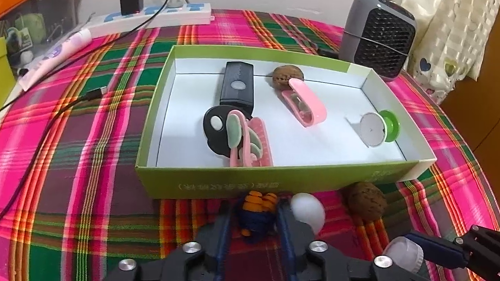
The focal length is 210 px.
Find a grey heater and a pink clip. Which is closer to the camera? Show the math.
Grey heater: pixel (380, 30), depth ~ 22.0 cm
Pink clip: pixel (305, 103), depth ~ 17.8 cm
Depths: 17.8 < 22.0
Closer to the camera: pink clip
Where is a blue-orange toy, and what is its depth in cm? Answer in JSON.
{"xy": [256, 212], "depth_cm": 11.4}
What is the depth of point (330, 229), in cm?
13.1
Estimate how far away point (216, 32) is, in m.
0.30
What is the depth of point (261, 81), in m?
0.22
